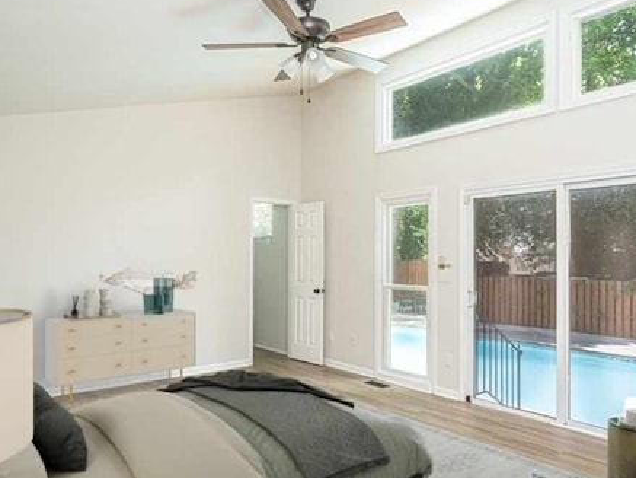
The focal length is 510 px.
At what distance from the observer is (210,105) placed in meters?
6.29

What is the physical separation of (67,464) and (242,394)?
0.93 metres

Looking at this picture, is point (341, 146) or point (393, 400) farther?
point (341, 146)

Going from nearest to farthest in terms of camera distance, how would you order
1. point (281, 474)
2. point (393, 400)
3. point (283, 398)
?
1. point (281, 474)
2. point (283, 398)
3. point (393, 400)

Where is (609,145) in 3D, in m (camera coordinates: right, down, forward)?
(2.18, -0.70, 3.75)

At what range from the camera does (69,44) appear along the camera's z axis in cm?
360

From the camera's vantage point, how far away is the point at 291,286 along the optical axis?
22.9ft

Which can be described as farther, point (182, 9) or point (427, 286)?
point (427, 286)

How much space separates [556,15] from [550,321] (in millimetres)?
2484

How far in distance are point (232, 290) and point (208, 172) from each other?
144 centimetres

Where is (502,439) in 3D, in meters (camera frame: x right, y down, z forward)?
(1.38, 1.49, 3.69)

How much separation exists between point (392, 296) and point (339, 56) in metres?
2.77

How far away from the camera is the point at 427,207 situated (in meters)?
5.25

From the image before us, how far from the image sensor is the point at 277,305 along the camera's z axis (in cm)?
764

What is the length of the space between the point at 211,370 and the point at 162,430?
4.16 m

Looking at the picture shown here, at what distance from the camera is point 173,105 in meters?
6.04

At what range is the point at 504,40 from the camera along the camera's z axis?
457 centimetres

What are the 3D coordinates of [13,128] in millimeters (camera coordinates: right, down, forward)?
(-2889, -1038, 5138)

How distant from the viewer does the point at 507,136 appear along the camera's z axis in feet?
14.7

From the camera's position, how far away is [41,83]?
431cm

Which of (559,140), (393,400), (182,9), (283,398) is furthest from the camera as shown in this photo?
(393,400)

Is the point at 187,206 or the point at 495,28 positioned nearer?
the point at 495,28

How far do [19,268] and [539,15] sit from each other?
524cm
